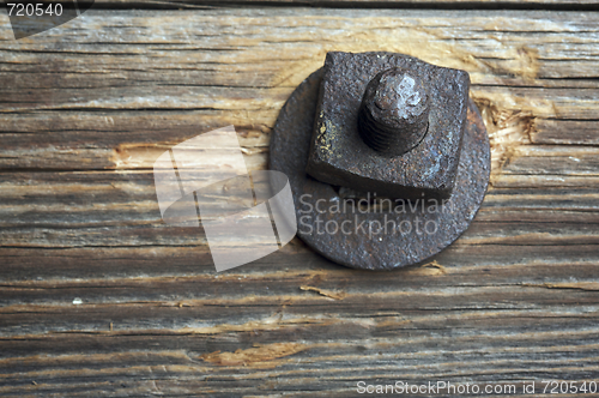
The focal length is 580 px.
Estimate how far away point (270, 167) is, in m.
0.215
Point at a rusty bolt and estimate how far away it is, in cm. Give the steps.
Position in the image: (394, 112)
Edge pixels: (386, 154), (401, 68)
Apparent size = sqrt((401 - 386)^2 + (154 - 68)^2) = 87 px
True size: about 2.6 cm
Distance = focal length * true size / apparent size = 580 * 2.6 / 87 = 17.3 cm
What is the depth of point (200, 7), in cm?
22.5
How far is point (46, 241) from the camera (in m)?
0.223
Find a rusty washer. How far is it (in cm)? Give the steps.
Position in the image: (382, 158)
Edge pixels: (358, 55), (406, 264)
Apparent size = sqrt((406 - 358)^2 + (264 - 55)^2) = 214 px
True size: about 7.2 cm
Distance = focal length * true size / apparent size = 580 * 7.2 / 214 = 19.5 cm
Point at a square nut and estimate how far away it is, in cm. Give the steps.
Position in the image: (376, 148)
Edge pixels: (315, 119), (463, 134)
Apparent size = sqrt((463 - 315)^2 + (134 - 119)^2) = 149 px
True size: about 4.8 cm
Distance = focal length * true size / apparent size = 580 * 4.8 / 149 = 18.7 cm
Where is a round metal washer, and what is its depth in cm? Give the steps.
Position in the image: (368, 227)
Edge pixels: (270, 164), (469, 224)
Apparent size = sqrt((469 - 270)^2 + (224 - 164)^2) = 208 px
True size: about 7.5 cm
Distance = focal length * true size / apparent size = 580 * 7.5 / 208 = 20.9 cm
